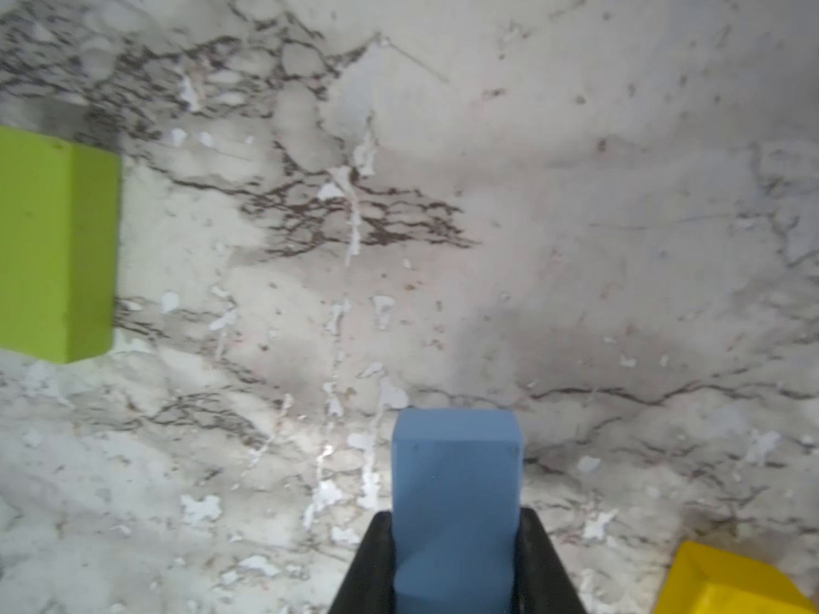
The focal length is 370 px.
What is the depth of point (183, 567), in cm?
13.3
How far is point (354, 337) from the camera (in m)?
0.113
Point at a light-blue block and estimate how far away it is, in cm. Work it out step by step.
Position in the image: (454, 449)
Endpoints: (392, 532), (516, 532)
Size in the image = 516 - 392 = 124 px
Physical size ≈ 2.6 cm
Depth = focal length × physical size / size in the image = 370 × 2.6 / 124 = 7.8 cm
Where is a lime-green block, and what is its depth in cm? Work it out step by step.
Position in the image: (46, 183)
Endpoints: (40, 357), (48, 136)
Size in the image = √((48 - 40)² + (357 - 136)²) = 221 px
Physical size ≈ 5.8 cm
Depth = focal length × physical size / size in the image = 370 × 5.8 / 221 = 9.7 cm
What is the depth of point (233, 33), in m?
0.103
